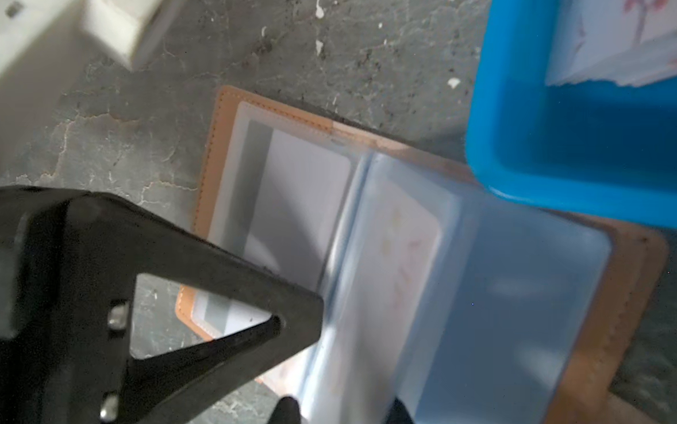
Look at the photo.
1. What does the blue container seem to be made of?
It seems to be made of plastic.
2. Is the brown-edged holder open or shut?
Open
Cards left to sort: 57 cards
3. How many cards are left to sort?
57 cards
4. how far away is the point at (288,408) from the camera in this shot
[centimeters] A rough figure will do.
9 cm
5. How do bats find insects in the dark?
Many bats make high-pitched calls and listen for the echoes.
6. How far do you reckon the point at (108,155) is from the spot near (589,358)? [centimeters] A rough figure will do.
24 cm
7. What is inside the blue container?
White paper-like pieces with reddish marks
